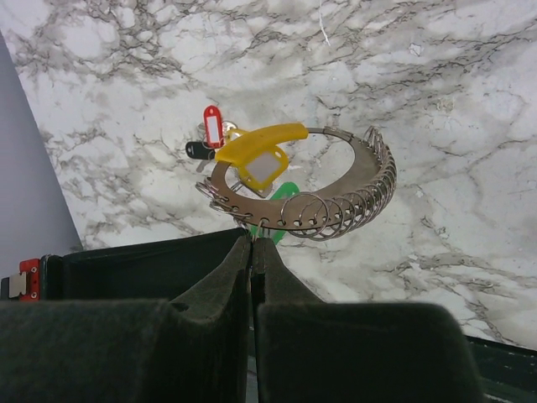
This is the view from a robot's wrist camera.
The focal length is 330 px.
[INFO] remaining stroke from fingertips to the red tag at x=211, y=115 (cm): 23.7
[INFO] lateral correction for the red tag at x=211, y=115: left
